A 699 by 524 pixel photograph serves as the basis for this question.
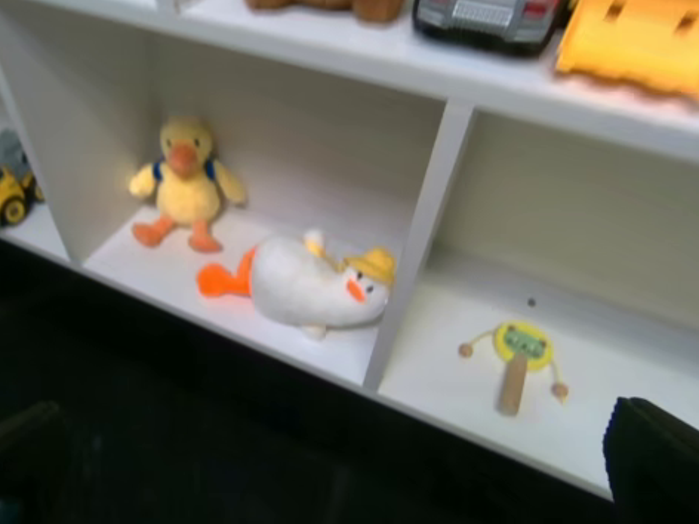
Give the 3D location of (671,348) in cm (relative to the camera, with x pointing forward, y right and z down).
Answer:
(49.6, 30.7, 8.3)

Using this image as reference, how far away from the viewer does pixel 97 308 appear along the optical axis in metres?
0.534

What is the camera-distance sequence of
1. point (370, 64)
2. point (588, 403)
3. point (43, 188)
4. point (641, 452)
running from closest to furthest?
point (641, 452) < point (370, 64) < point (43, 188) < point (588, 403)

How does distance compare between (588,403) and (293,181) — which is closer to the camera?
(588,403)

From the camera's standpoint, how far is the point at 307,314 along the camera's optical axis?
0.419 meters

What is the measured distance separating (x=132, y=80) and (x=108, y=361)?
28.8 centimetres

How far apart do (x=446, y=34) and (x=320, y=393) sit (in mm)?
367

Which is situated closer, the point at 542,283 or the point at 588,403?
the point at 588,403

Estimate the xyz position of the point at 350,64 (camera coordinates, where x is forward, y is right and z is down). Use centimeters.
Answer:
(23.5, 0.0, -9.5)

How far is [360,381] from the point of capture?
1.377ft

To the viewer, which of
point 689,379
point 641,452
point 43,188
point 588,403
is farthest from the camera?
point 689,379

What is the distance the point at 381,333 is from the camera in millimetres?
365

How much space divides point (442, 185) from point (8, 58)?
30.9 cm

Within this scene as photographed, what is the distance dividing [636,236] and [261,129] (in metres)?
0.363

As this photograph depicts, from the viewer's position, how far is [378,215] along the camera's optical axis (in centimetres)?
50.7

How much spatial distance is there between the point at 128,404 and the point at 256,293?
7.19 inches

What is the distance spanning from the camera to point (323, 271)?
16.43 inches

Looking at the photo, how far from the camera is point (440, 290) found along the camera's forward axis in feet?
1.658

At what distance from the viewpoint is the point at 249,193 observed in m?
0.540

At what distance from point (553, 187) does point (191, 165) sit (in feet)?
1.109

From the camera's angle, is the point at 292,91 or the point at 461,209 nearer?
the point at 292,91

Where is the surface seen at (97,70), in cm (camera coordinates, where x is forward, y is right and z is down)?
(39.8, -21.7, -16.6)

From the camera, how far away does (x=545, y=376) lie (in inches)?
17.78
